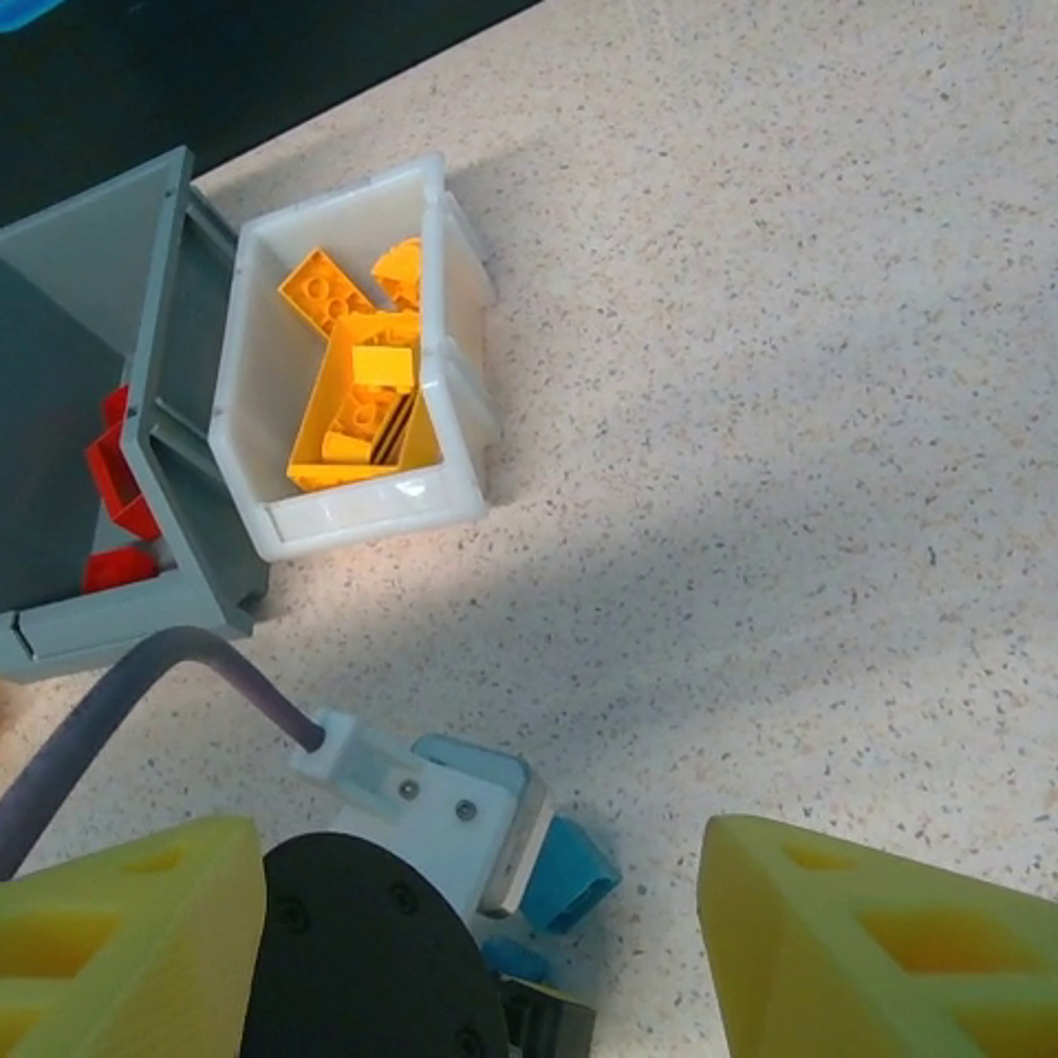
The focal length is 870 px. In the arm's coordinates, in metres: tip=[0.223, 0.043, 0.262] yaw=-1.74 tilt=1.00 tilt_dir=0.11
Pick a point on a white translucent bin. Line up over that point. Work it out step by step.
White translucent bin: at (274, 353)
Where the gripper would land: (763, 947)
Error right in the picture ≈ -0.195 m
Error up in the picture ≈ 0.283 m
Picture right, in the arm's axes = (cos(yaw), sin(yaw)) = (cos(-1.74), sin(-1.74)) = (-0.168, -0.986)
Picture up, in the arm's axes = (-sin(yaw), cos(yaw)) = (0.986, -0.168)
Move = error right × picture right + error up × picture up = -0.195 × (-0.168, -0.986) + 0.283 × (0.986, -0.168) = (0.312, 0.145) m
New position = tip + move = (0.223, 0.043) + (0.312, 0.145) = (0.535, 0.188) m
Distance to move = √(0.312² + 0.145²) = 0.344 m
Lined up before the move (within 0.02 m)? 0.344 ≥ 0.02, so no
